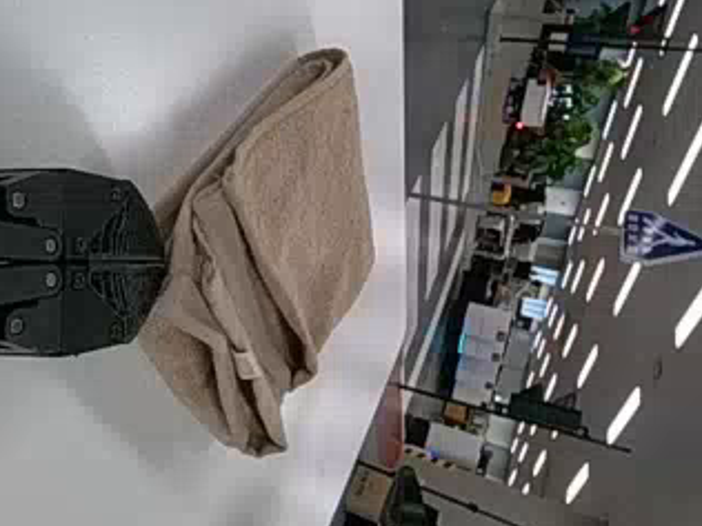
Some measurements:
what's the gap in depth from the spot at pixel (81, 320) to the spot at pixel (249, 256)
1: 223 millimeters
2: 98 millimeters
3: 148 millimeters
2
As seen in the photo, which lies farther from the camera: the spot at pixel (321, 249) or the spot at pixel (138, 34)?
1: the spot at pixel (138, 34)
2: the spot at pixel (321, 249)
2
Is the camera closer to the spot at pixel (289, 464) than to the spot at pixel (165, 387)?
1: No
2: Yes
1
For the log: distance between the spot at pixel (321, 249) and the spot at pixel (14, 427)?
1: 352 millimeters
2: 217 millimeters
2
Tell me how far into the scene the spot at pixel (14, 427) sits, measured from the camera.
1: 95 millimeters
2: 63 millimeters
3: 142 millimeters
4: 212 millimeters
4
